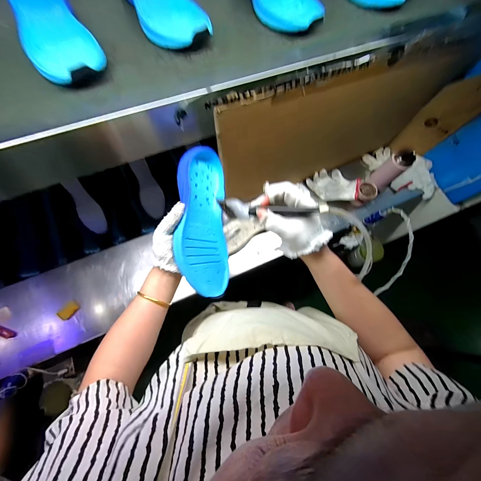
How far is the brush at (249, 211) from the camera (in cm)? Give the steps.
Opposite edges: (219, 204), (328, 211)
Actual size across the line of sight ≈ 16.1 cm
Apparent size = sqrt((328 - 219)^2 + (211 - 204)^2) = 109 px
Focal length ≈ 220 px
Distance from the camera = focal length * actual size / apparent size = 220 * 16.1 / 109 = 32.5 cm
